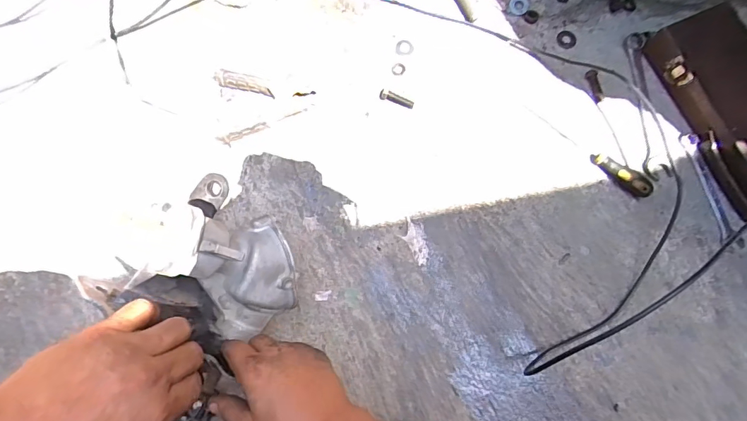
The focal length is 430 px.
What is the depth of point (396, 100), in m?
0.577
